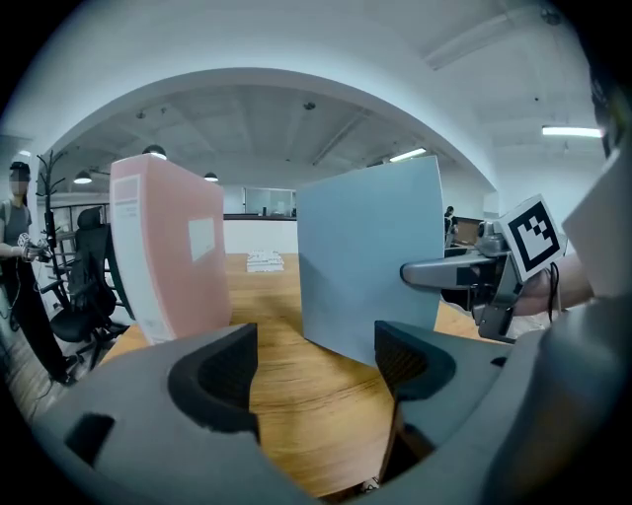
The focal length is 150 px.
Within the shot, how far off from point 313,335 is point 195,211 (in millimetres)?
304

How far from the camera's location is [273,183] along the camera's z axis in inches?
216.95

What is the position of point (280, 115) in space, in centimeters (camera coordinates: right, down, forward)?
(-85.1, -330.9, 287.2)

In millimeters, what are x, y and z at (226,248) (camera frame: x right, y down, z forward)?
(-566, -16, 868)

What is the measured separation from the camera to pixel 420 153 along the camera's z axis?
114.73 inches

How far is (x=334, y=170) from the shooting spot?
6.084 metres

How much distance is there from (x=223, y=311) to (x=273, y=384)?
0.598ft

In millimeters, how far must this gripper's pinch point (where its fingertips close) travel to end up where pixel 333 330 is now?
170

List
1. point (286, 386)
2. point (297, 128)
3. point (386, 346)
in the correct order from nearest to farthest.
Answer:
1. point (386, 346)
2. point (286, 386)
3. point (297, 128)

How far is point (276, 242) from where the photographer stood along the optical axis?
953mm

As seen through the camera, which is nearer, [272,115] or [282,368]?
[282,368]

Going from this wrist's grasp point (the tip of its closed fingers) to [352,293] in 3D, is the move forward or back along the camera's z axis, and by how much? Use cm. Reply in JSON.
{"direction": "forward", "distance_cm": 10.6}

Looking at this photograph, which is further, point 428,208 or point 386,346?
point 428,208

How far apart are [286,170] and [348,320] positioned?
637.1cm

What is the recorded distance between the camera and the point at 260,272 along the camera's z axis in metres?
0.641

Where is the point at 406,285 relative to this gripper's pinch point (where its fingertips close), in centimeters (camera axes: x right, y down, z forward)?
(10.3, -1.0, 5.4)

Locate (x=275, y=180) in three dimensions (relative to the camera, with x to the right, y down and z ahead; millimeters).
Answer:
(-1613, -2805, 5493)

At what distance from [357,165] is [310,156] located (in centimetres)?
187.7

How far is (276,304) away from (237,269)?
33.8 cm

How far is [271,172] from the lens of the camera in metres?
5.351

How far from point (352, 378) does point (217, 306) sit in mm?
284

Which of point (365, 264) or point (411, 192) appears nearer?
point (411, 192)

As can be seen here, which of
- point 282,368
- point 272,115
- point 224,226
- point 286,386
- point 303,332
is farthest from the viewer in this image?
point 272,115

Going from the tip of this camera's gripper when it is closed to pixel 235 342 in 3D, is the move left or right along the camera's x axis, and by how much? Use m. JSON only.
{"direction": "left", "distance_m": 0.045}

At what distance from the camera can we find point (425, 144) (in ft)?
9.574

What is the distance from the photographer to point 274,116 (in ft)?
9.503

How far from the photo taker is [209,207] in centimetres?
22.0
